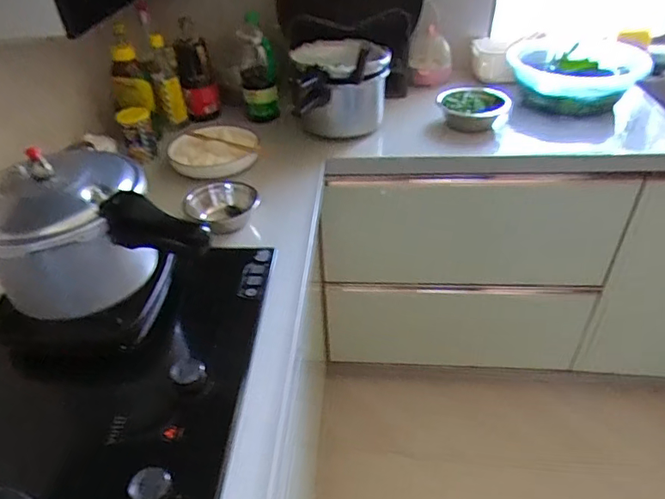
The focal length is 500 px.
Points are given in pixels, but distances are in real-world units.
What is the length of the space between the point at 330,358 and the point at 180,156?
78.6 centimetres

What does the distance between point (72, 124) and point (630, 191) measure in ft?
4.33

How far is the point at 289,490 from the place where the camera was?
1.35 meters

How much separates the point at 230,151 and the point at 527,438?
1.20 metres

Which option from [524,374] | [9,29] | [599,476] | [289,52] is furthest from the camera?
[524,374]

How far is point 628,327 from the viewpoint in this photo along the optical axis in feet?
4.85

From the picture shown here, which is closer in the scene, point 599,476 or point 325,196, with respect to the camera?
point 325,196

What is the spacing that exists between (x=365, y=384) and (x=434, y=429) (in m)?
0.24

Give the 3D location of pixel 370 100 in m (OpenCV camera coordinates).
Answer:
(0.093, -0.366, 1.252)

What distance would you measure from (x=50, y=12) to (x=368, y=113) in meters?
0.71

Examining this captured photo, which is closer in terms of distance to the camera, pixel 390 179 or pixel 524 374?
pixel 390 179

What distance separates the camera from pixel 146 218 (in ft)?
2.04

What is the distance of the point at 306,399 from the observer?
4.915 feet

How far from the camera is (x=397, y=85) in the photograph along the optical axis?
1.58 m

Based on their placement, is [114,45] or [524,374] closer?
[114,45]

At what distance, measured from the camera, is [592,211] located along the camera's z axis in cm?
125.1

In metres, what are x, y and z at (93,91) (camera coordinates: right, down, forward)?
(-0.581, -0.383, 1.203)

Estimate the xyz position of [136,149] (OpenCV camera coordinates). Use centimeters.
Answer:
(-47.1, -24.1, 119.1)

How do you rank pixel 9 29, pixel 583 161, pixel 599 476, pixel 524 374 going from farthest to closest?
1. pixel 524 374
2. pixel 599 476
3. pixel 583 161
4. pixel 9 29

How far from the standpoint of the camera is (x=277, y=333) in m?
1.47

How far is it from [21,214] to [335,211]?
819mm

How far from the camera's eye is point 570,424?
1.53 metres

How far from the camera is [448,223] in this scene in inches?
52.14
